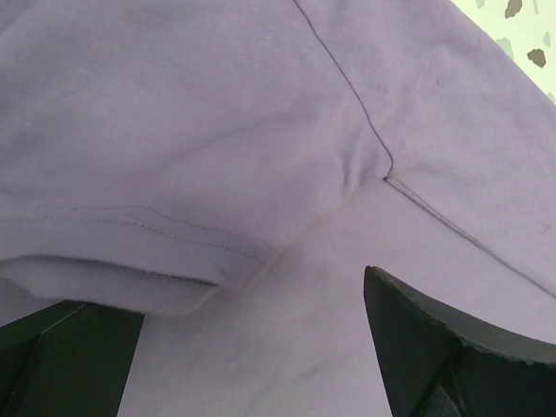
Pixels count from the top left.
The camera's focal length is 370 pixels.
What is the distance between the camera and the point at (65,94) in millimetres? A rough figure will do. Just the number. 140
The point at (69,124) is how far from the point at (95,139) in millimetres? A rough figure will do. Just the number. 10
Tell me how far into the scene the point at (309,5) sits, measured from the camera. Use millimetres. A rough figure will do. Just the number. 177
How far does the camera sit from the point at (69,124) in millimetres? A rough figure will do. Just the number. 142
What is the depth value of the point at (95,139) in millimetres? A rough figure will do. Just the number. 145
